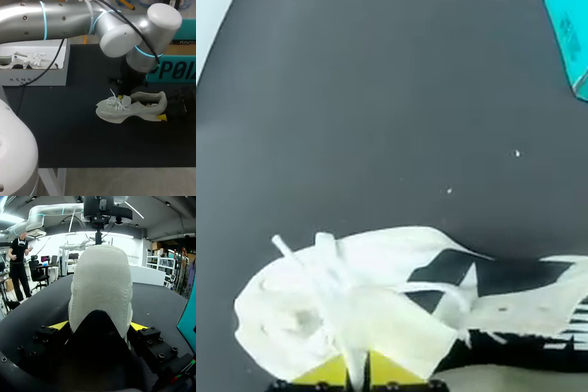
Measured from the camera, the dark insole @ column 580, row 330 is 14.7 centimetres away.
Between the spot at column 586, row 230 and the spot at column 330, row 96, the object deeper in the scene is the spot at column 330, row 96.
Seen from the camera, the spot at column 380, row 66 lies at a depth of 24.8 centimetres.
The image puts the spot at column 587, row 119 at a depth of 21.2 centimetres.
The distance between the lens and the spot at column 281, row 46 is 27.4 centimetres.
